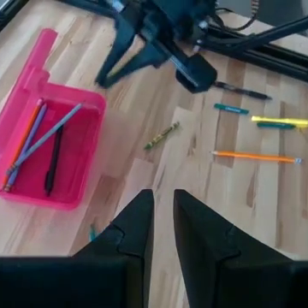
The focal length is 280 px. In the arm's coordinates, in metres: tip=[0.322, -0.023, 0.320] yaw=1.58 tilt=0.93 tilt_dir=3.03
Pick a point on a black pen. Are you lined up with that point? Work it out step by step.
Black pen: pixel (51, 172)
Going straight down, the gripper lands at: (112, 297)
Gap right in the image ~ -0.108 m
Gap up in the image ~ 0.181 m
Image right, in the arm's axes = (cos(yaw), sin(yaw)) = (cos(1.58), sin(1.58)) = (-0.009, 1.000)
Image up, in the arm's axes = (-sin(yaw), cos(yaw)) = (-1.000, -0.009)
Move = gap right * image right + gap up * image up = -0.108 * (-0.009, 1.000) + 0.181 * (-1.000, -0.009) = (-0.180, -0.110) m
New position = tip + move = (0.322, -0.023) + (-0.180, -0.110) = (0.142, -0.133) m
Distance to move = sqrt((-0.180)**2 + (-0.110)**2) = 0.211 m
Lined up (within 0.02 m)? 0.211 >= 0.02, so no
